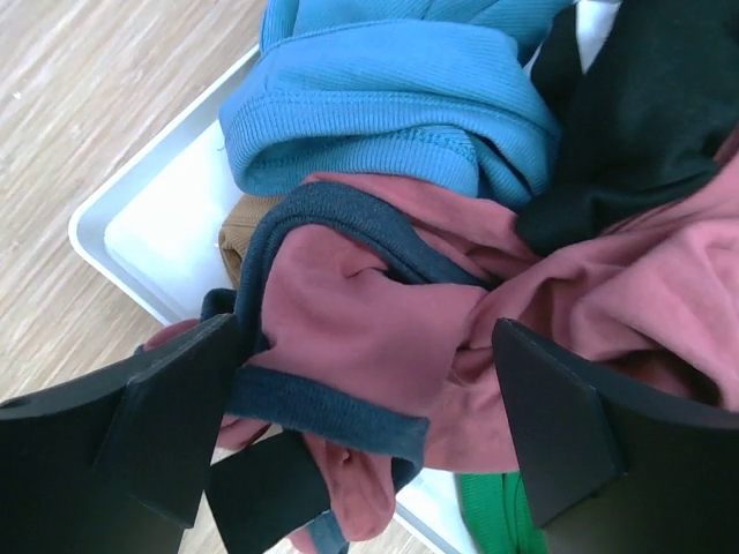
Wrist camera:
I wonder if the black strap at (260, 498) is further away from the camera than the white tray at (144, 225). Answer yes or no.
no

How far is point (159, 170) to the white tray at (144, 225)?
3.1 cm

What distance separates point (56, 35) from the black strap at (260, 498)?
29.4 cm

Depth reading at point (618, 329)?
12.8 cm

